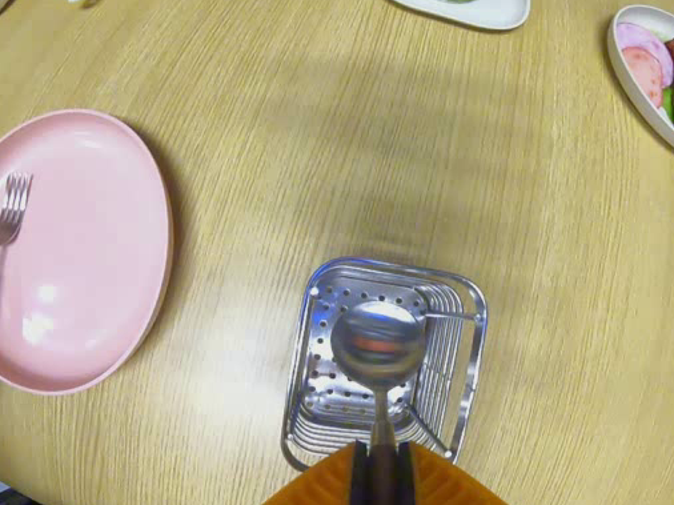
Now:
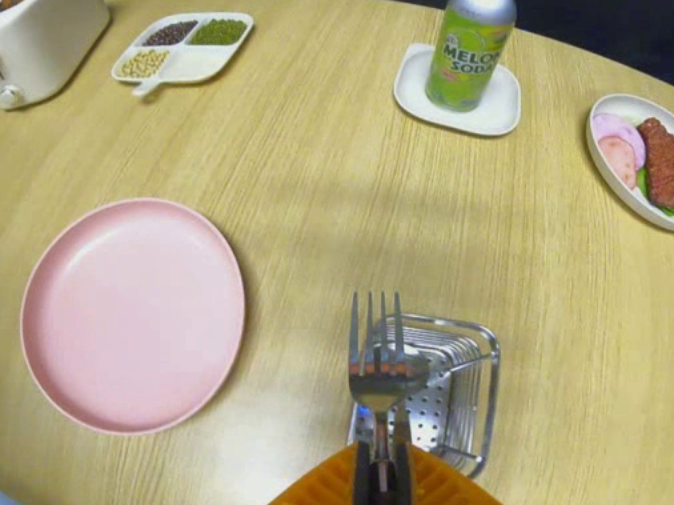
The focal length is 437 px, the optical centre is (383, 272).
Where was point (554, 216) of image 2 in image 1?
[563, 129]
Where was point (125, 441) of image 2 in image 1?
[59, 398]
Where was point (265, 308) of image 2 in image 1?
[202, 229]
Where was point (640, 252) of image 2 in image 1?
[660, 182]
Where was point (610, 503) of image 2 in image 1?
[595, 475]
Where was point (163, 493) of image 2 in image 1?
[103, 451]
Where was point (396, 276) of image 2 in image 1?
[364, 188]
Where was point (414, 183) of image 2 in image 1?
[394, 78]
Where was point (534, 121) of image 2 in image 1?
[546, 21]
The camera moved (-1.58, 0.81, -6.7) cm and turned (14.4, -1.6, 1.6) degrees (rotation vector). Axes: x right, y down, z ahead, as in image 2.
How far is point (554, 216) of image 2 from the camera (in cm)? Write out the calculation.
Same point in image 1: (563, 129)
Lens distortion: too large to triangulate
Depth by eye ≈ 38.2 cm
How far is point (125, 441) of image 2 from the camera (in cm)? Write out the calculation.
Same point in image 1: (59, 398)
Lens distortion: too large to triangulate
Depth by eye ≈ 26.6 cm
